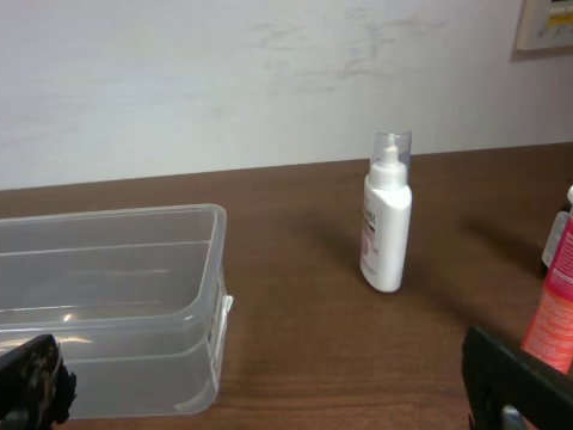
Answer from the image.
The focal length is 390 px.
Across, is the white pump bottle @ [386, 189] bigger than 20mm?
Yes.
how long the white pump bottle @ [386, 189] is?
137mm.
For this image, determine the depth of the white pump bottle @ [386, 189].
306mm.
